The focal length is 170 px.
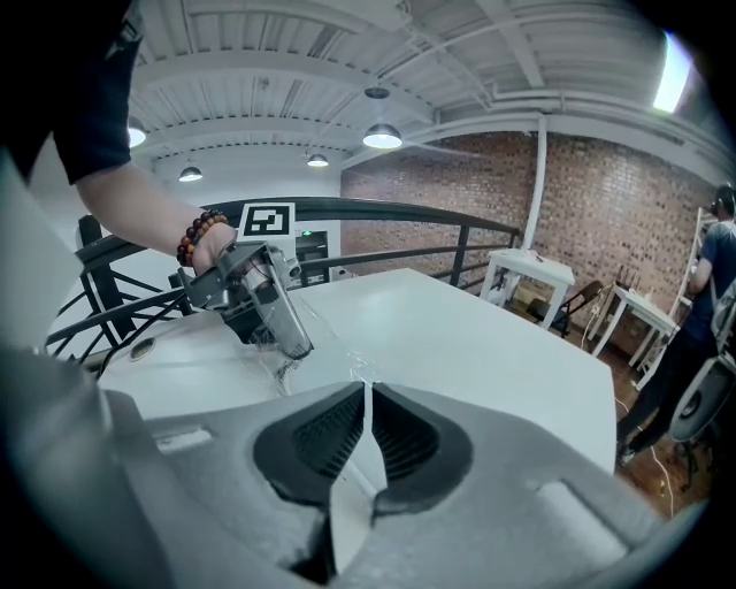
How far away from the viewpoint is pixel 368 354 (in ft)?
0.81

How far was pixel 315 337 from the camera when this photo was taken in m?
0.28

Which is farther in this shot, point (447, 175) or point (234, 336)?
point (447, 175)

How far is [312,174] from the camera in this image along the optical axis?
399.0cm

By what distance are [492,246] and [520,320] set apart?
5.191 feet

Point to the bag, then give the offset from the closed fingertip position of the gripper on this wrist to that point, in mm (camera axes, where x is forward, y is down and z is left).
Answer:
[365,373], offset (112, 48, -2)

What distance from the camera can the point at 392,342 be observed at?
27.1cm

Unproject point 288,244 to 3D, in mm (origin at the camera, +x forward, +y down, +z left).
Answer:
(192, -63, 96)

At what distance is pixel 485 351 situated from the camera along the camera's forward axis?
243 mm

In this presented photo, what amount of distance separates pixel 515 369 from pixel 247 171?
17.277ft

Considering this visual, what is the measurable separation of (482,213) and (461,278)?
1.11 meters

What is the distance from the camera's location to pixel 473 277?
258.7 cm

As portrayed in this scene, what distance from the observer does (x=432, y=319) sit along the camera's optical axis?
324mm

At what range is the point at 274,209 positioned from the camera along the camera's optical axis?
190 millimetres

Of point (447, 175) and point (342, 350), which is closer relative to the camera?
point (342, 350)

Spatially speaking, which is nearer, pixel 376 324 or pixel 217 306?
pixel 217 306

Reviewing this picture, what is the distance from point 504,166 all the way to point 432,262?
1.96 metres

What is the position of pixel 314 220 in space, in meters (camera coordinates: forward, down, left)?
(0.544, -0.259, 0.183)
